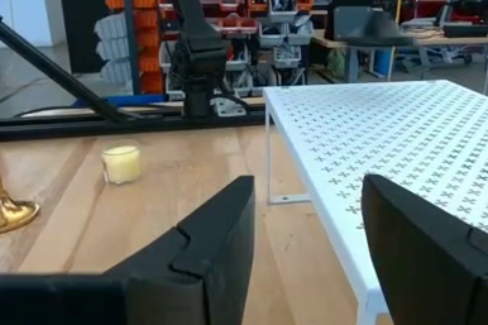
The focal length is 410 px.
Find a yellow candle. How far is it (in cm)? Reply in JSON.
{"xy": [122, 157], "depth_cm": 53.4}
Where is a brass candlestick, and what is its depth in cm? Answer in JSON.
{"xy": [1, 218], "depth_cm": 44.0}
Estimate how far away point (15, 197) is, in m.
0.50
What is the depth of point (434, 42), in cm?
251.4
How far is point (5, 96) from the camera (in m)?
3.32
